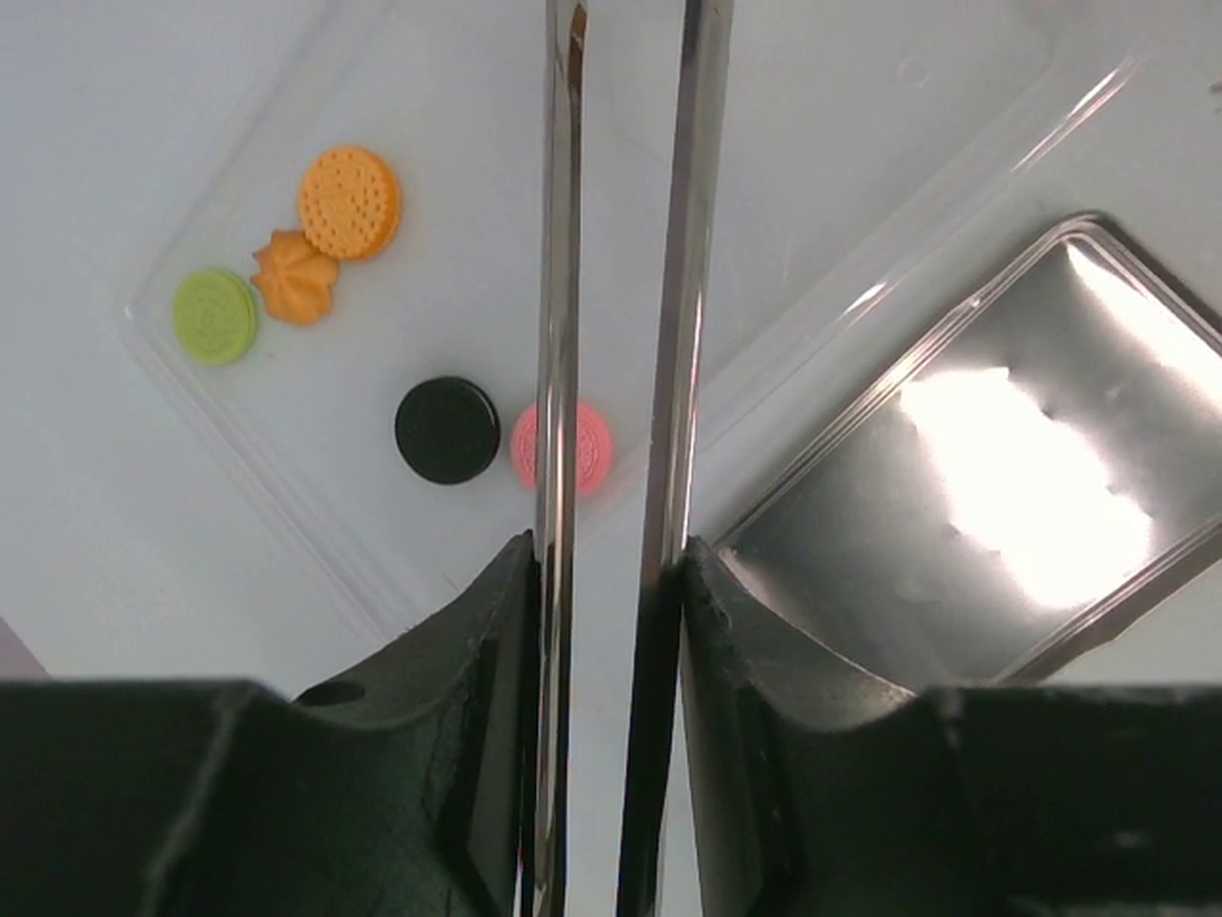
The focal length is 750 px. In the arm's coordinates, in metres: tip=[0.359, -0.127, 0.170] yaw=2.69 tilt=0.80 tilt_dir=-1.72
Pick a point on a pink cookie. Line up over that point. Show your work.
Pink cookie: pixel (596, 447)
Spot straight below the gripper: (729, 460)
Gap right in the picture ≈ -0.053 m
Gap up in the picture ≈ 0.006 m
Picture right, in the arm's axes = (cos(yaw), sin(yaw)) = (cos(2.69), sin(2.69)) = (-0.900, 0.436)
Picture up, in the arm's axes = (-sin(yaw), cos(yaw)) = (-0.436, -0.900)
Move = gap right · picture right + gap up · picture up = -0.053 · (-0.900, 0.436) + 0.006 · (-0.436, -0.900) = (0.045, -0.029) m
Goal = tip + move = (0.359, -0.127) + (0.045, -0.029) = (0.404, -0.156) m
Distance to move = √(0.045² + (-0.029)²) = 0.054 m
Lined up before the move (within 0.02 m)? 0.054 ≥ 0.02, so no
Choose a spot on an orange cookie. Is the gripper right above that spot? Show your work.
Orange cookie: pixel (350, 190)
Spot straight below the gripper: (729, 460)
Gap right in the picture ≈ -0.160 m
Gap up in the picture ≈ 0.114 m
Picture right, in the arm's axes = (cos(yaw), sin(yaw)) = (cos(2.69), sin(2.69)) = (-0.900, 0.436)
Picture up, in the arm's axes = (-sin(yaw), cos(yaw)) = (-0.436, -0.900)
Move = gap right · picture right + gap up · picture up = -0.160 · (-0.900, 0.436) + 0.114 · (-0.436, -0.900) = (0.094, -0.172) m
Goal = tip + move = (0.359, -0.127) + (0.094, -0.172) = (0.453, -0.299) m
Distance to move = √(0.094² + (-0.172)²) = 0.196 m
Lined up (within 0.02 m)? 0.196 ≥ 0.02, so no
